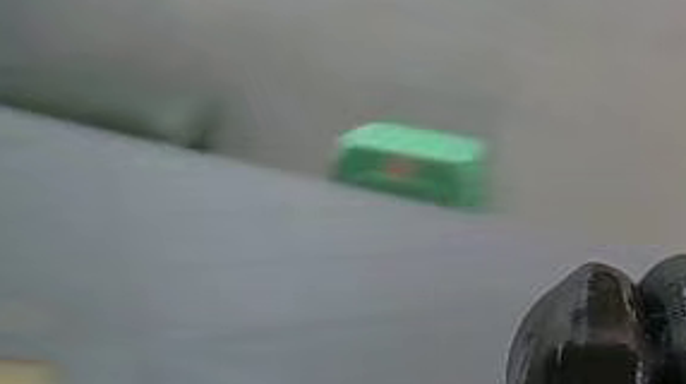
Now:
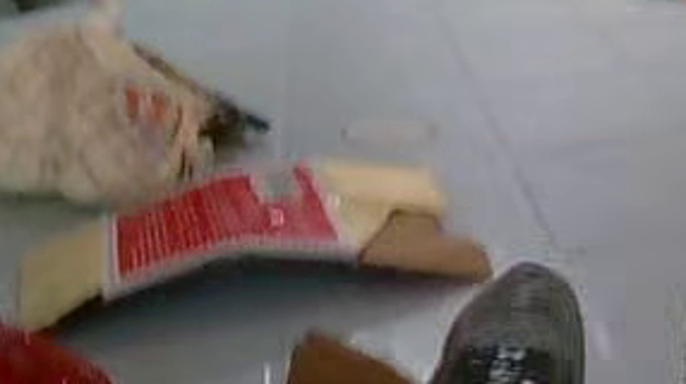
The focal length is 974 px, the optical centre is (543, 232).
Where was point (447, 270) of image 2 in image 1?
out of view
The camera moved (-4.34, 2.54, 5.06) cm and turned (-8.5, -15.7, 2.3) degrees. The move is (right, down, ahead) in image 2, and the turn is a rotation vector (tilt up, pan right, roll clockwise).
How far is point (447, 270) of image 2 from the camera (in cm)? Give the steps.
In image 1: out of view, so can't triangulate
Estimated depth ≈ 36.4 cm
